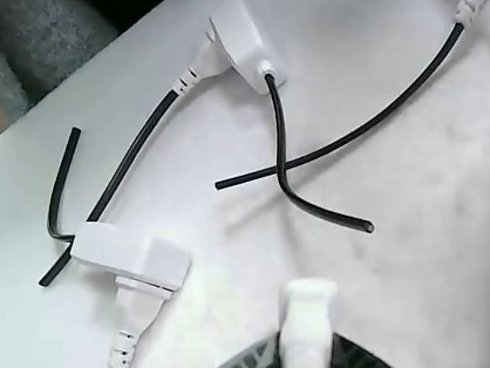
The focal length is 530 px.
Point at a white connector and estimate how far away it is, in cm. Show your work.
Location: (307, 324)
Endpoints: (279, 346), (330, 349)
Size in pixels = √((330 - 279)² + (349 - 346)²) = 51 px
Actual size ≈ 1.2 cm
Depth = focal length × actual size / size in pixels = 530 × 1.2 / 51 = 12.5 cm
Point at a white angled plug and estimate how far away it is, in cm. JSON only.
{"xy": [237, 42], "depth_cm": 24.6}
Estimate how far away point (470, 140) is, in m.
0.20
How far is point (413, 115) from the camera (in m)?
0.22
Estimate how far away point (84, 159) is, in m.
0.30
